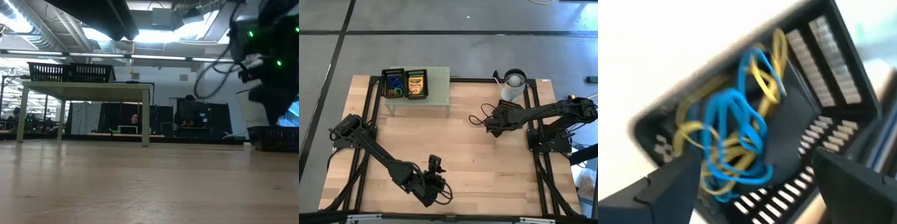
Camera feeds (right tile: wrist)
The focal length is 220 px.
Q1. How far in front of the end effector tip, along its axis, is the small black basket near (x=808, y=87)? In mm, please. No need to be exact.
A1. 111

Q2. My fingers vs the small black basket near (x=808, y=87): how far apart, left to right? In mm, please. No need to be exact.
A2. right by 55

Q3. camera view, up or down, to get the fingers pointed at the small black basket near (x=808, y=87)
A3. up

